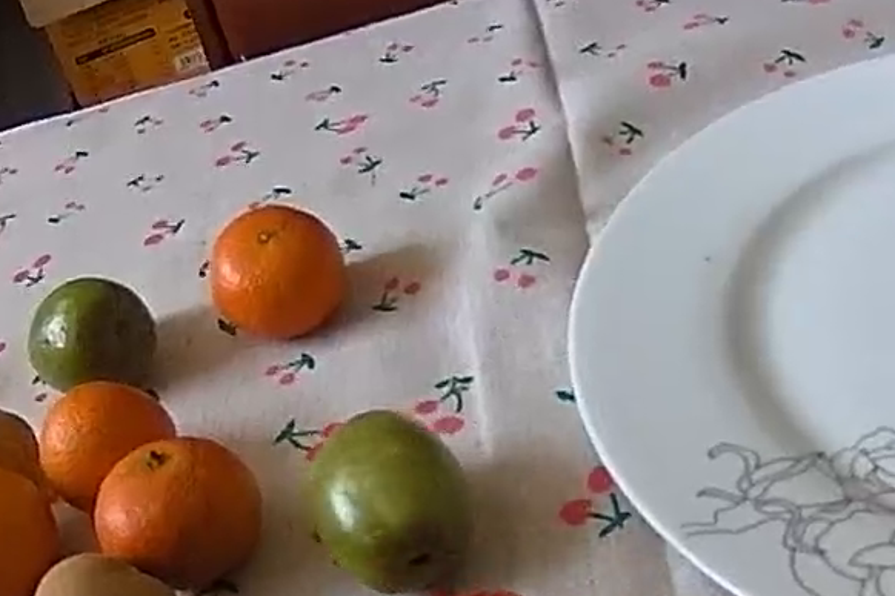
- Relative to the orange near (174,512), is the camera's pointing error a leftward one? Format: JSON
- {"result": "no"}
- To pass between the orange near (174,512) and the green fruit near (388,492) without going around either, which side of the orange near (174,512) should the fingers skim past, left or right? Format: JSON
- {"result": "right"}
